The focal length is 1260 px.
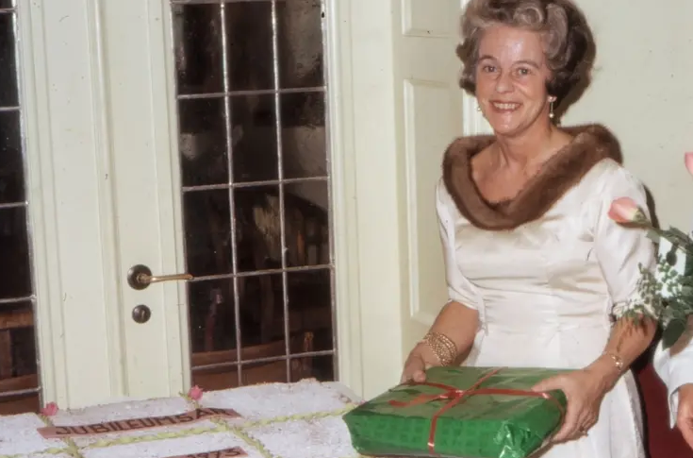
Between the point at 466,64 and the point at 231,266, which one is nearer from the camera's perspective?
the point at 466,64

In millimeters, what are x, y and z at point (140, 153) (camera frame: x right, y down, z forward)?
(-621, -226, 3840)

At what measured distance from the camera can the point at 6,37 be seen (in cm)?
371

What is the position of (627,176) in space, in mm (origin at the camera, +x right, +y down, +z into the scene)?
(645, -122, 2867)

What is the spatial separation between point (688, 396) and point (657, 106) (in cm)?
136

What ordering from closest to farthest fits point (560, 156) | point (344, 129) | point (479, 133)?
point (560, 156), point (479, 133), point (344, 129)

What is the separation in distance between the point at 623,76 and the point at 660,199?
1.29ft

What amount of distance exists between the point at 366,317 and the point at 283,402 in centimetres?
128

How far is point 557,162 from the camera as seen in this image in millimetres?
2855

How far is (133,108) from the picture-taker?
3.82 m

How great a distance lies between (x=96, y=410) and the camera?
2.85m

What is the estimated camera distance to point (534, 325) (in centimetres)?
293

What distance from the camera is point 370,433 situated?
2404 millimetres

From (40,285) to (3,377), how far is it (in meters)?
0.30

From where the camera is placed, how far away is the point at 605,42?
12.1ft

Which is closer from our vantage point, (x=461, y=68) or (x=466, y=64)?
(x=466, y=64)

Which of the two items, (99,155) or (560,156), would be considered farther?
(99,155)

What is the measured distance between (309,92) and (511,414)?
6.32 feet

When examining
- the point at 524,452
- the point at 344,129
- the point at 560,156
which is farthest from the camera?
the point at 344,129

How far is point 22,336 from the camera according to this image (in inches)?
151

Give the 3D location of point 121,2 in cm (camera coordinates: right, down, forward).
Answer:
(-66, -67, 378)

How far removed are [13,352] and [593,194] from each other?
6.28 ft

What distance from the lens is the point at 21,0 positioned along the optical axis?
369 cm
